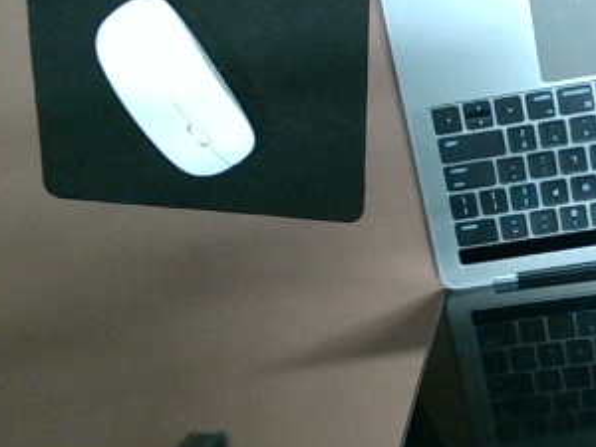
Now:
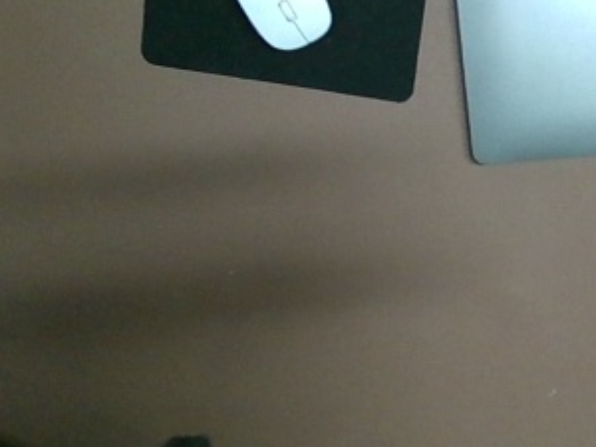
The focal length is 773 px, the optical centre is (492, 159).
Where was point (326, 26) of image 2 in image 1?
[250, 147]
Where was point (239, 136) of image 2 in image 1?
[168, 271]
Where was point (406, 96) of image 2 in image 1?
[356, 216]
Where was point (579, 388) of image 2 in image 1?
out of view
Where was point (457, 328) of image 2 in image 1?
out of view
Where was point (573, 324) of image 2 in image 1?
out of view
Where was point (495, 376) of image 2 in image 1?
out of view
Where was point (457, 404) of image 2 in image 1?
out of view
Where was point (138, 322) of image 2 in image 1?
out of view
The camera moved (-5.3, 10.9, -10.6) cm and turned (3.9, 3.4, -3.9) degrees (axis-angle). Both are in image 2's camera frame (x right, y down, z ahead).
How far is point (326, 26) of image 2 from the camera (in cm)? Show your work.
Match in image 1: (250, 147)
Lens distortion: small
With the camera's turn undone = (250, 147) rotated by (-3.9, -3.4, 3.9) degrees = (198, 182)
Parallax in y = 182 - 26 = 156 px
Pixels from centre = 182 - 159 = 23 px
Depth = (focal length * move down - pixels from centre * move ahead) / parallax = (773 * 10.9 - 23 * (-10.6)) / 156 = (8425.7 - (-243.8)) / 156 = 8669.5 / 156 = 55.6 cm
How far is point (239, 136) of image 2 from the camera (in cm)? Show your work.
Match in image 1: (168, 271)
Lens distortion: small
With the camera's turn undone = (168, 271) rotated by (-3.9, -3.4, 3.9) degrees = (99, 304)
Parallax in y = 304 - 136 = 168 px
Pixels from centre = 304 - 159 = 145 px
Depth = (focal length * move down - pixels from centre * move ahead) / parallax = (773 * 10.9 - 145 * (-10.6)) / 168 = (8425.7 - (-1537)) / 168 = 9962.7 / 168 = 59.3 cm
